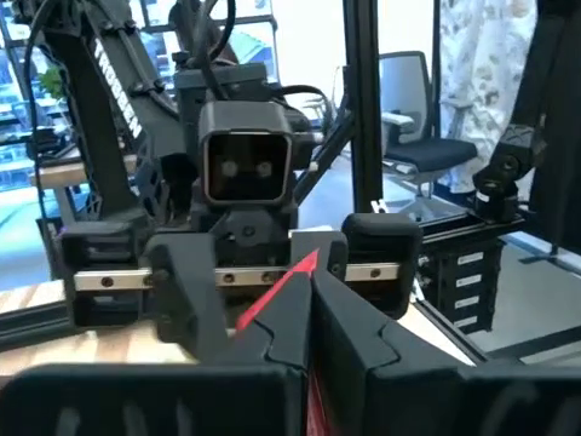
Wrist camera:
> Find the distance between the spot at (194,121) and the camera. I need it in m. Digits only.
0.249
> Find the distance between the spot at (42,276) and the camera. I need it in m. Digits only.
2.352
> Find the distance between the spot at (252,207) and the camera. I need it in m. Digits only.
0.212
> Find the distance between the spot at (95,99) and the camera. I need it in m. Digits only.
0.425
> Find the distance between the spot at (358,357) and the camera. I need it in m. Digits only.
0.062
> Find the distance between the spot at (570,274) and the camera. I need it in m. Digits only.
2.061
